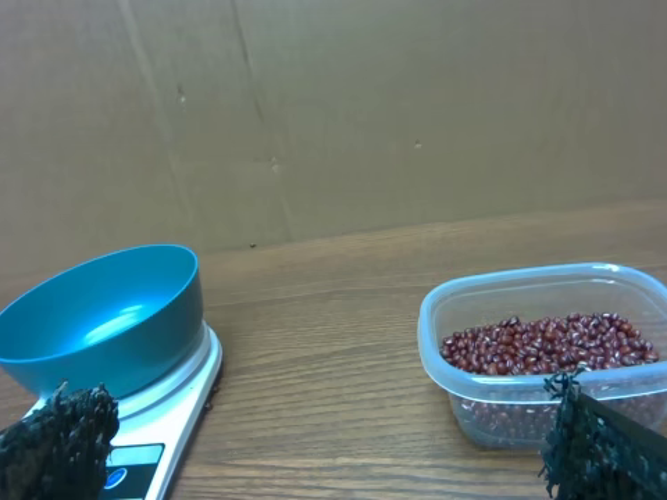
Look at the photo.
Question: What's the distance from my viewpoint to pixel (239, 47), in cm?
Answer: Relative to the camera, pixel (239, 47) sits at a depth of 54.7 cm.

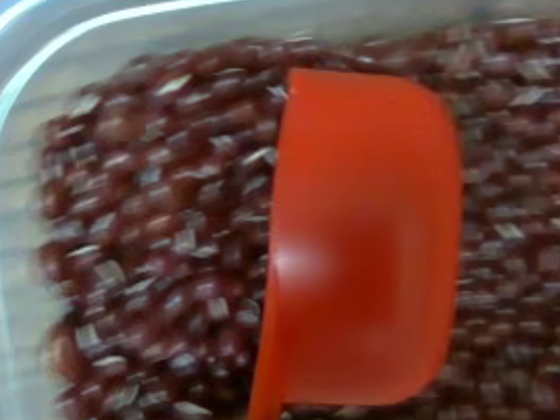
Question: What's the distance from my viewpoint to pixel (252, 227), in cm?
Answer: Relative to the camera, pixel (252, 227) sits at a depth of 13.9 cm.

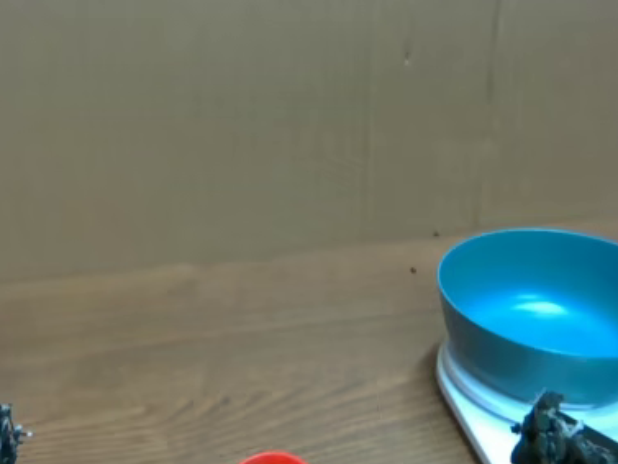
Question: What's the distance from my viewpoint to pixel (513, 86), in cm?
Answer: Relative to the camera, pixel (513, 86) sits at a depth of 63.3 cm.

